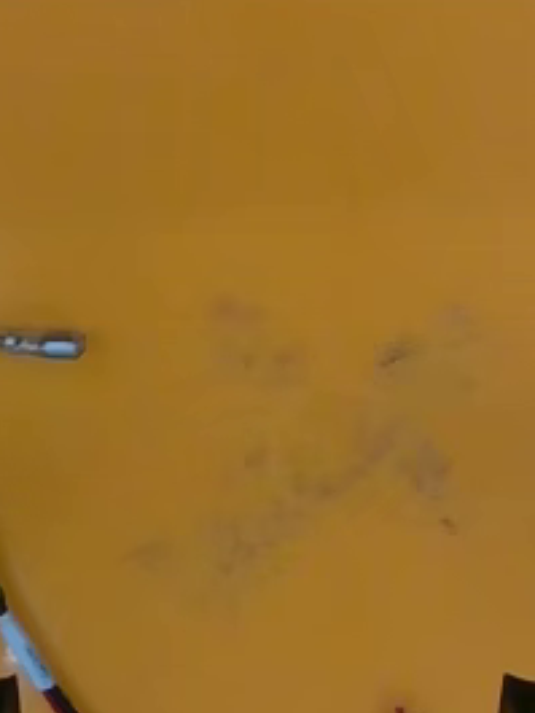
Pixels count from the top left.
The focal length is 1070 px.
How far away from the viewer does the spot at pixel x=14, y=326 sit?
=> 229 millimeters from the camera.
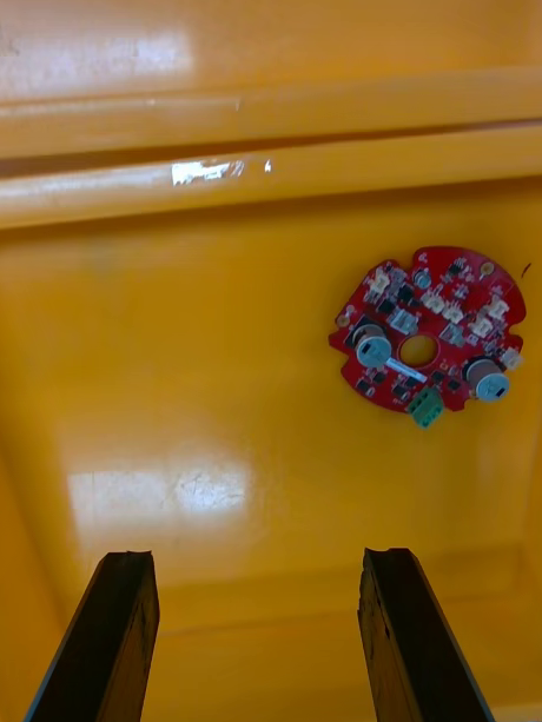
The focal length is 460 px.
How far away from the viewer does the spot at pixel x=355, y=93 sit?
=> 137 millimeters from the camera.
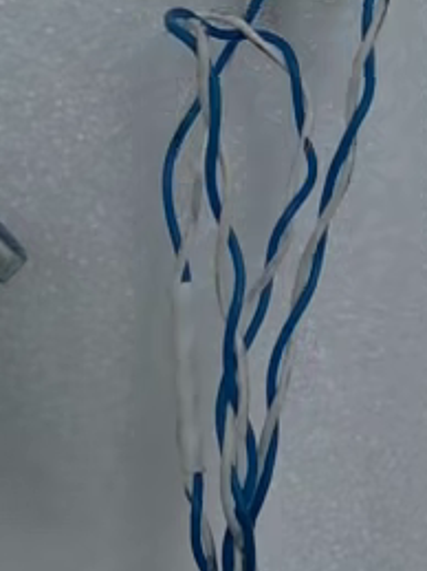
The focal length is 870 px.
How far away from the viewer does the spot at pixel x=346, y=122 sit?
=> 109 millimeters from the camera.
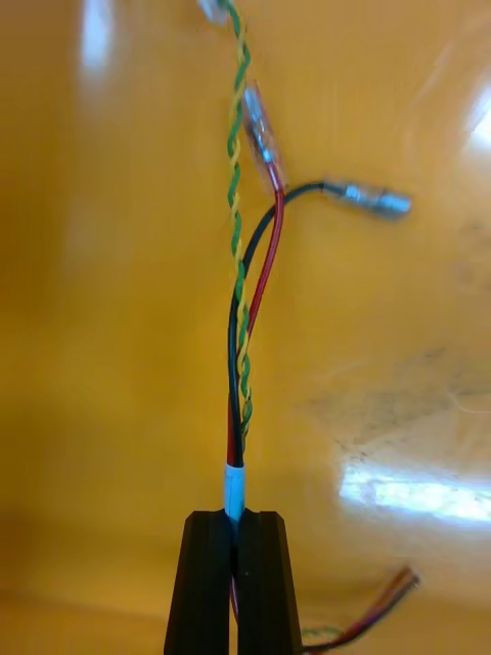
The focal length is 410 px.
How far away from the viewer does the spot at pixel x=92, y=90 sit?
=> 93 millimeters from the camera.
